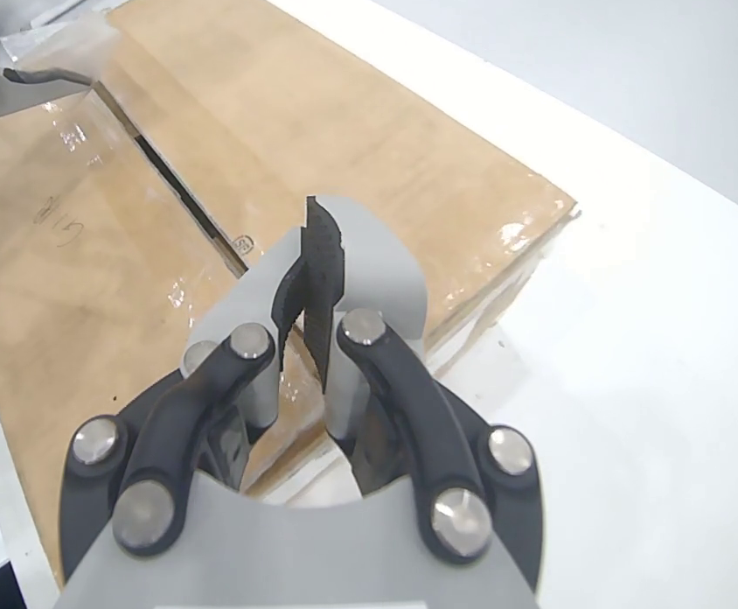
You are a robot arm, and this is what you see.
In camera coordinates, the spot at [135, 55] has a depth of 22 centimeters.
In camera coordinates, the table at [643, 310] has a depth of 32 centimeters.
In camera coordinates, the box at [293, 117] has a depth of 20 centimeters.
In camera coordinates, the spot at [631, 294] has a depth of 33 centimeters.
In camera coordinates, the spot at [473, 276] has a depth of 16 centimeters.
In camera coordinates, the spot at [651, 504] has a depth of 29 centimeters.
